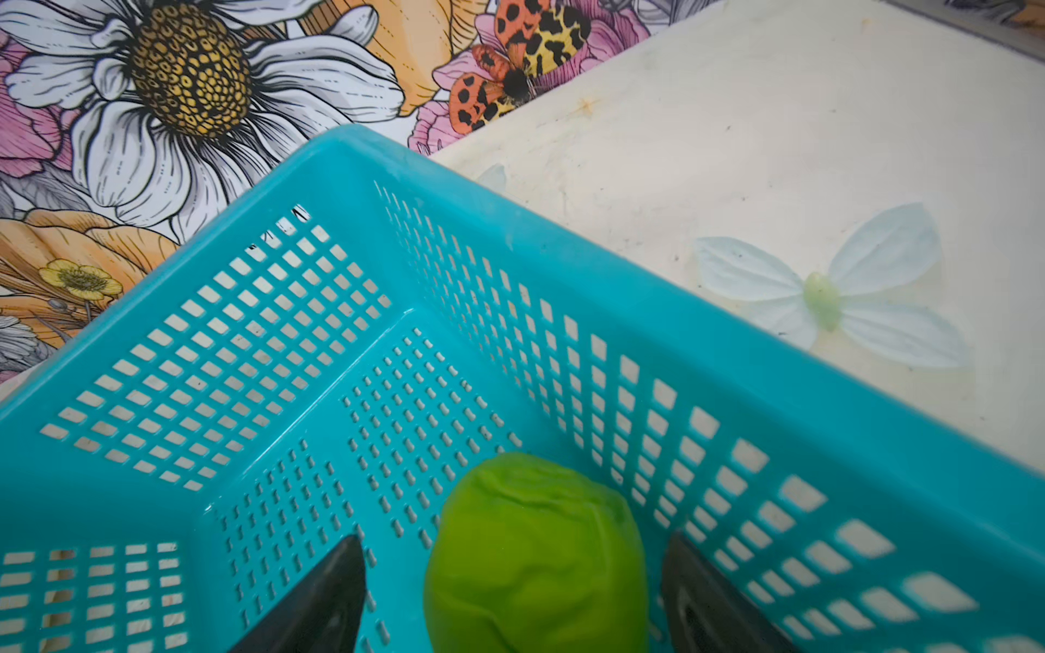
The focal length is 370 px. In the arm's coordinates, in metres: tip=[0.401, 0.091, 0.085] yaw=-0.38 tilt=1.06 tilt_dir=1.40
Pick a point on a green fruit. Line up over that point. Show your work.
Green fruit: pixel (535, 581)
Going straight down, the gripper lands at: (514, 556)
Offset right in the image ≈ 0.005 m
Offset up in the image ≈ -0.005 m
Image right, in the arm's axes = (cos(yaw), sin(yaw)) = (cos(-0.38), sin(-0.38)) = (0.929, -0.371)
Image up, in the arm's axes = (-sin(yaw), cos(yaw)) = (0.371, 0.929)
Move = offset right × image right + offset up × image up = 0.005 × (0.929, -0.371) + (-0.005) × (0.371, 0.929) = (0.003, -0.007) m
Goal = tip + move = (0.401, 0.091) + (0.003, -0.007) = (0.404, 0.084) m
Length of the move = √(0.003² + (-0.007)²) = 0.008 m
Already lined up (within 0.02 m)? 0.008 < 0.02, so yes
